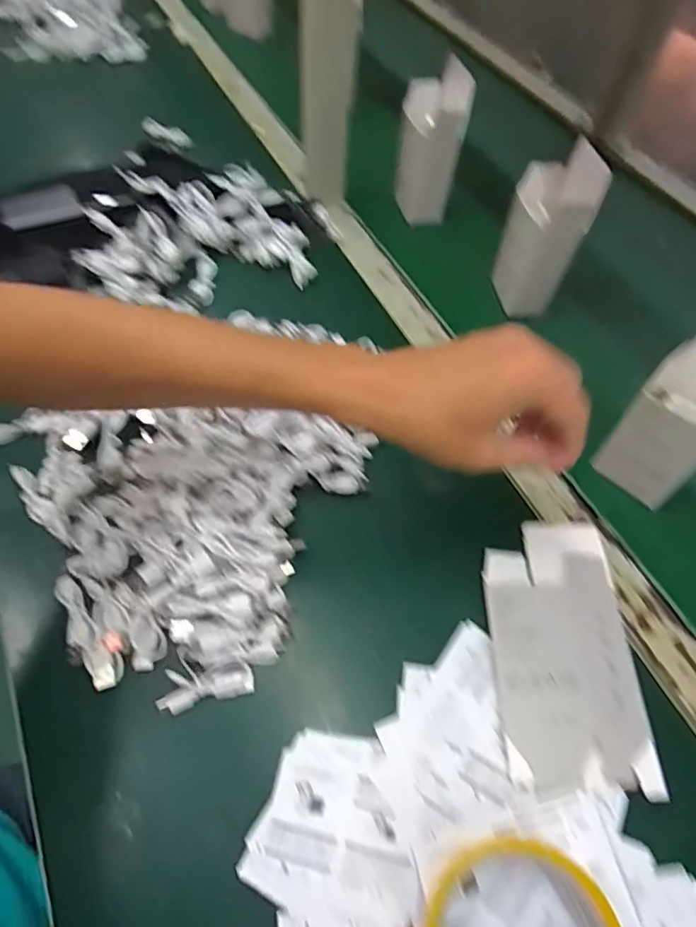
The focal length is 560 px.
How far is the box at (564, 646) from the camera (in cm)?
40.2
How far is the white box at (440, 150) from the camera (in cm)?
64.8
